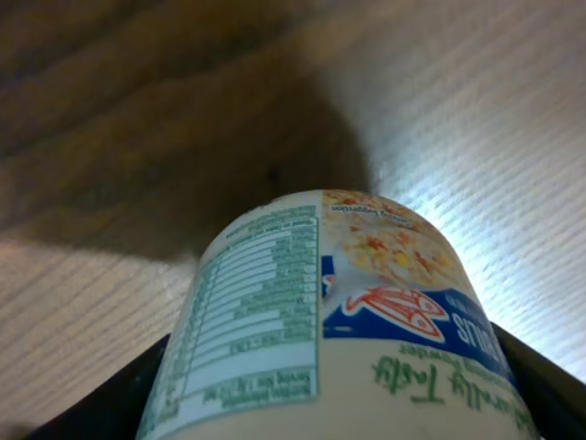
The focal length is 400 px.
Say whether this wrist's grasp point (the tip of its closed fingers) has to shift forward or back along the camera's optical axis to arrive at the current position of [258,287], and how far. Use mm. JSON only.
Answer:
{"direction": "back", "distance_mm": 25}

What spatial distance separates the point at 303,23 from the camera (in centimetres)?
9.6

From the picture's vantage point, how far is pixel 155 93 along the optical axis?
10.0 centimetres

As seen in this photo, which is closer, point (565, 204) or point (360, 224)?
point (360, 224)

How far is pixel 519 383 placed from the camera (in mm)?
71

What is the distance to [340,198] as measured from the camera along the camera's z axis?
8.8 centimetres

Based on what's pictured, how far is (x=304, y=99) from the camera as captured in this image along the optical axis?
0.10 metres

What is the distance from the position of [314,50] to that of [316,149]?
1.01 inches

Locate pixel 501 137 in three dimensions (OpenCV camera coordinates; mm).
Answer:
(63, -25, 114)

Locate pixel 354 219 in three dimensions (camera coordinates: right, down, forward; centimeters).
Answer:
(1.3, 0.0, 8.0)

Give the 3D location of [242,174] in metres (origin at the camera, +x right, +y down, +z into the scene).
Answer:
(-0.014, -0.013, 0.111)

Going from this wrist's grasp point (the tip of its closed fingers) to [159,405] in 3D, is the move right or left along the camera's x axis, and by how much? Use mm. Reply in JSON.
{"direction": "left", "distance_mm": 29}

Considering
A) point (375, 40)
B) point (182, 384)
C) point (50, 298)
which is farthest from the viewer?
point (50, 298)

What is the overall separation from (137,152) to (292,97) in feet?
0.14

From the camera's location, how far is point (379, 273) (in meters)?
0.07

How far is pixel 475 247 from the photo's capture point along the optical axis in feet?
0.43

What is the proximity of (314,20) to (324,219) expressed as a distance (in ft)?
0.17

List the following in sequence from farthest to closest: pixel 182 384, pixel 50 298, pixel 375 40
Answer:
1. pixel 50 298
2. pixel 375 40
3. pixel 182 384

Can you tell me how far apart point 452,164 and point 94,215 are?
0.339 ft

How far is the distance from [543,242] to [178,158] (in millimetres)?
124

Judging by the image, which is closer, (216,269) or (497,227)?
(216,269)

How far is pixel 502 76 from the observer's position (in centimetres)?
10.6

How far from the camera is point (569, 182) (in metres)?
0.12

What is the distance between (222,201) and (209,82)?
0.105ft

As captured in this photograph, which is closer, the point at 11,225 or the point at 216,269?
the point at 216,269

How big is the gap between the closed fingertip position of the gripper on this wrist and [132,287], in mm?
64

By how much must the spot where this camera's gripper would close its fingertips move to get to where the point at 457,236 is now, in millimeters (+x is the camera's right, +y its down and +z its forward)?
(47, -29, 33)
